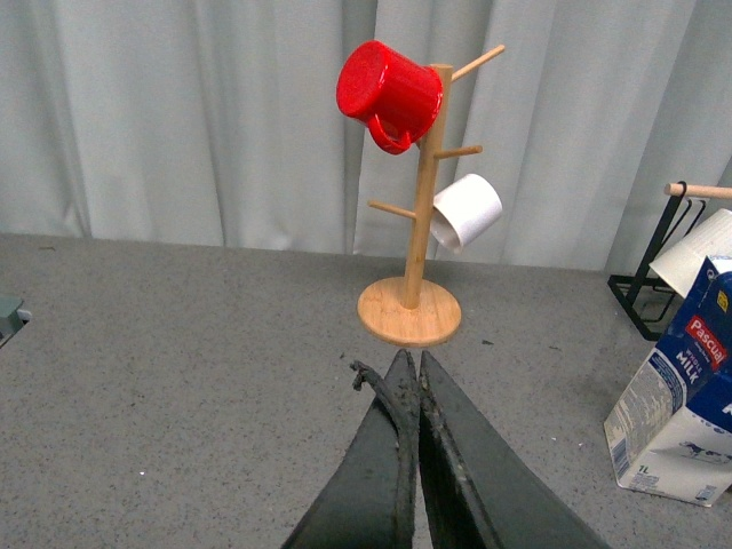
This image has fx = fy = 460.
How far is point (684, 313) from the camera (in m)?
0.353
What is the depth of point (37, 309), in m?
0.538
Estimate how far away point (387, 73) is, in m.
0.366
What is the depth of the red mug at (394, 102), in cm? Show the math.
Real size ≈ 9.3 cm
Endpoints: (339, 74), (433, 122)
Size in pixels = sqrt((433 - 339)^2 + (122 - 74)^2) = 106 px
Depth = focal length * real size / size in pixels = 460 * 9.3 / 106 = 40.4 cm
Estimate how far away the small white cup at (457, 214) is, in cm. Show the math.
Real size ≈ 9.0 cm
Endpoints: (433, 236), (491, 186)
Size in pixels = sqrt((491 - 433)^2 + (236 - 186)^2) = 77 px
Depth = focal length * real size / size in pixels = 460 * 9.0 / 77 = 53.8 cm
